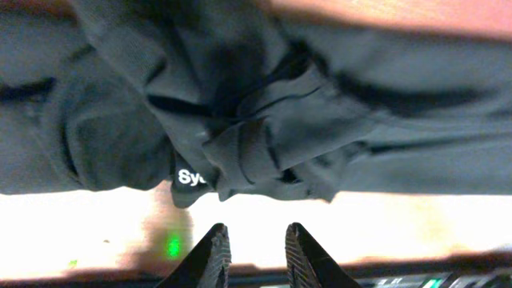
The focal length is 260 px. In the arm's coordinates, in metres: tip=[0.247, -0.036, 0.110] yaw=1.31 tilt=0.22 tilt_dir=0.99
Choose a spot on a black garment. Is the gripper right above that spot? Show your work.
Black garment: pixel (306, 111)
Where the gripper would land: (236, 162)
Gap right in the image ≈ 0.058 m
Gap up in the image ≈ 0.005 m
Image right, in the arm's axes = (cos(yaw), sin(yaw)) = (cos(1.31), sin(1.31)) = (0.258, 0.966)
Image up, in the arm's axes = (-sin(yaw), cos(yaw)) = (-0.966, 0.258)
Move = gap right × image right + gap up × image up = 0.058 × (0.258, 0.966) + 0.005 × (-0.966, 0.258) = (0.010, 0.057) m
New position = tip + move = (0.247, -0.036) + (0.010, 0.057) = (0.257, 0.021) m
Distance to move = √(0.010² + 0.057²) = 0.058 m
Lined up (within 0.02 m)? 0.058 ≥ 0.02, so no
